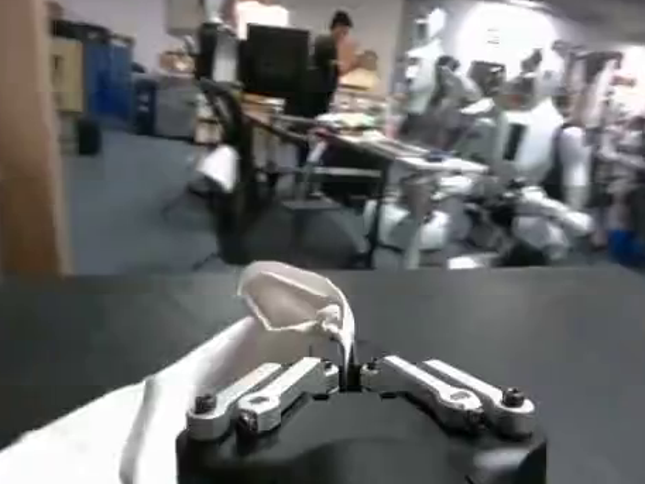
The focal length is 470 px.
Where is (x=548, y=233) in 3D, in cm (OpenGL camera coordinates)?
(100.5, 3.8, -206.7)

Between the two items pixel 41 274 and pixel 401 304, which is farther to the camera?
pixel 41 274

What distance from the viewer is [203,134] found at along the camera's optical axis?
578.5 centimetres

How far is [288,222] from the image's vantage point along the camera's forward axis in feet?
5.56

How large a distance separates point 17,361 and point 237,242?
131.9cm

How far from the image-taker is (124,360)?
430mm

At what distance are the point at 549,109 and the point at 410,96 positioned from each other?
1190 millimetres

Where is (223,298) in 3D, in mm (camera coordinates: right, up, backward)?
(-119, -67, -559)

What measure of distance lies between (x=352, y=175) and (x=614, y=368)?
3.72 meters

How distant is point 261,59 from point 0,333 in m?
2.06

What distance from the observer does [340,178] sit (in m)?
4.13

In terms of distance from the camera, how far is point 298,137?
234.1 cm

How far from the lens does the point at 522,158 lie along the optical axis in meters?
1.95

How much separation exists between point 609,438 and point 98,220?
320.3cm

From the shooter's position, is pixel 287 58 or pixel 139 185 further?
pixel 139 185

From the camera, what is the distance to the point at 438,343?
51.3 cm

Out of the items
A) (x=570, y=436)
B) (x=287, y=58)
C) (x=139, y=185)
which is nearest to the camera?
(x=570, y=436)

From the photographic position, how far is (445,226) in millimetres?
3008

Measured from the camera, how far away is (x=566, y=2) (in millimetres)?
6357

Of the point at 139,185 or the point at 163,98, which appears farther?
the point at 163,98

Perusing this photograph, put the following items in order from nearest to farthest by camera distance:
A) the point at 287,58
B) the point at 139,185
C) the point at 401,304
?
the point at 401,304, the point at 287,58, the point at 139,185

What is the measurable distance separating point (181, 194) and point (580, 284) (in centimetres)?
351.6

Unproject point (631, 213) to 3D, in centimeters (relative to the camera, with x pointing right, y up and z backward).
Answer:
(209.0, 19.2, -312.8)
